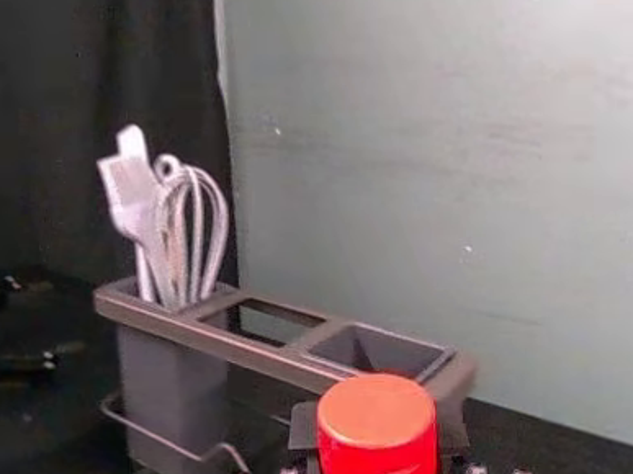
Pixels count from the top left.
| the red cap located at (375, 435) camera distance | 125 mm |
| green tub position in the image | can't see any green tub |
